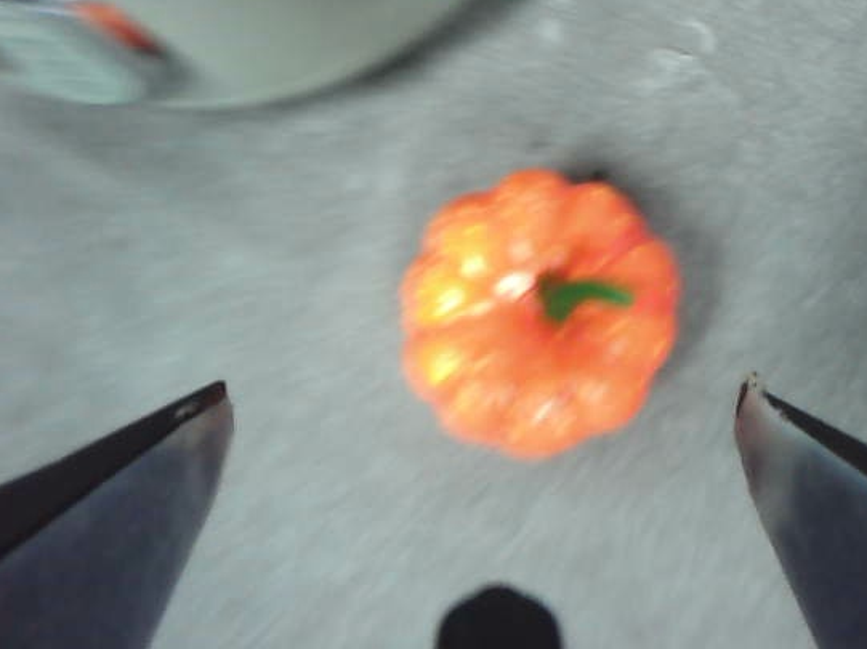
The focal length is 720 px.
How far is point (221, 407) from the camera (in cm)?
12.2
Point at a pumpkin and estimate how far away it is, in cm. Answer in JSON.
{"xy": [539, 310], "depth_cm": 19.4}
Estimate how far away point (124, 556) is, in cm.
9.6
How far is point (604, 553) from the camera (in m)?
0.23
